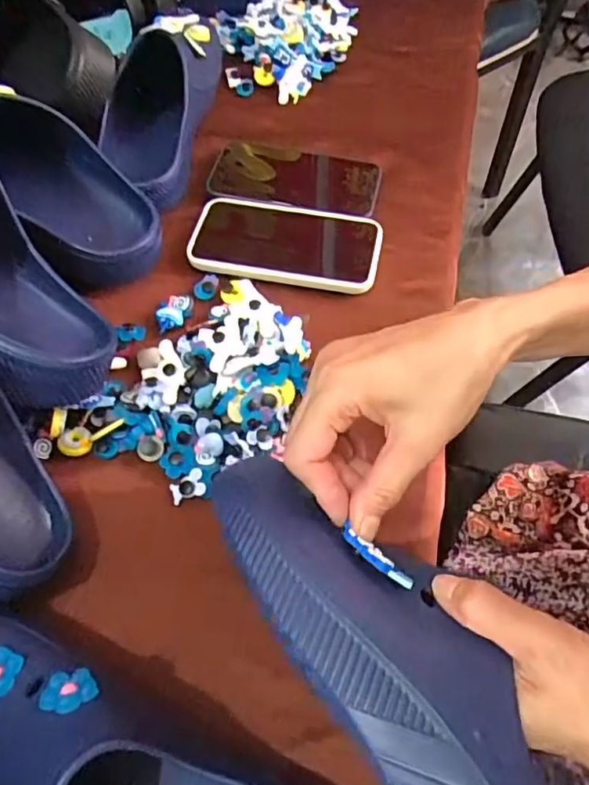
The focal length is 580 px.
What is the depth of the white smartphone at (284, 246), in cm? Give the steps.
Opposite edges: (191, 233), (379, 261)
True size parallel to the image plane ≈ 17.0 cm
Size in the image = √((379 − 191)² + (261 − 233)²) = 190 px
Depth = focal length × true size ÷ size in the image = 580 × 17.0 ÷ 190 = 51.9 cm
